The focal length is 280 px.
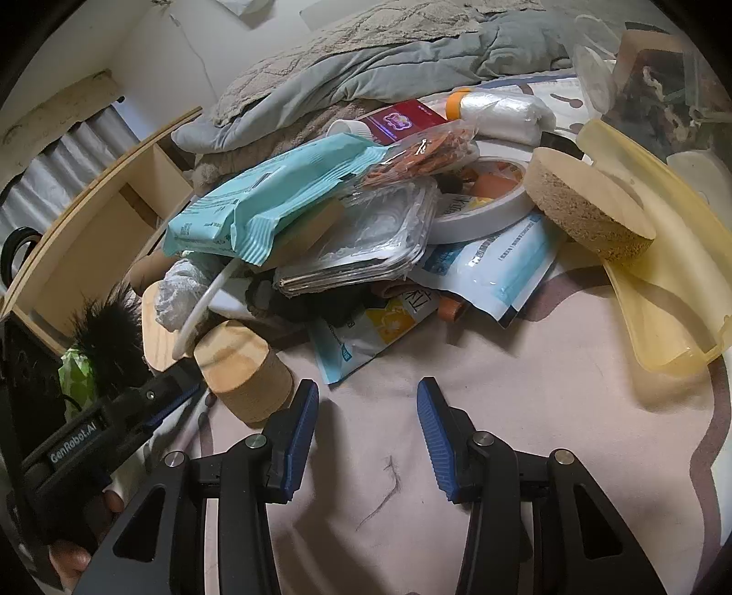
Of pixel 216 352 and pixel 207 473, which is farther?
pixel 216 352

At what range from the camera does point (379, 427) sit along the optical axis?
4.12 inches

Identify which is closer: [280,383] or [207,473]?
[207,473]

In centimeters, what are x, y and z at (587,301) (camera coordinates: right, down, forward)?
(8.7, -0.5, 8.8)

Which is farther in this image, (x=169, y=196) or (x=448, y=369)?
(x=169, y=196)

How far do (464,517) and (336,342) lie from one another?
9.7 centimetres

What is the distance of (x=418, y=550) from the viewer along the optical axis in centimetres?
6.7

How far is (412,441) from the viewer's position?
0.309 ft

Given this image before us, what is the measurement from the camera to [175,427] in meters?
0.165

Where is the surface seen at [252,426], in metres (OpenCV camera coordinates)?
(-0.061, 0.059, 0.132)

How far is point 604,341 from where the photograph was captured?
0.076 meters

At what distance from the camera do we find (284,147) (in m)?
0.564

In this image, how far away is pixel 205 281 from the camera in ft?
0.533

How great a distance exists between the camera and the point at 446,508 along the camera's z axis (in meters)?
0.073

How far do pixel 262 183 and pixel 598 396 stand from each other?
0.148m

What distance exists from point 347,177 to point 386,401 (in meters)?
0.097

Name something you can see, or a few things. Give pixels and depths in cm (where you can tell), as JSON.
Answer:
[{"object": "bare bed sheet", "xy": [526, 412], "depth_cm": 8.0}, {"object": "blue-and-white packet", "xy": [494, 270], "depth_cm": 10.2}, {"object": "wooden cylinder", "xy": [243, 371], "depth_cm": 12.3}, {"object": "yellow tray", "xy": [664, 284]}, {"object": "teal wipes pack", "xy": [275, 202], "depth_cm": 10.1}, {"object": "round cork-edged lid", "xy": [590, 206], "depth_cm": 6.9}]

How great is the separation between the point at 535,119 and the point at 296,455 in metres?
0.237
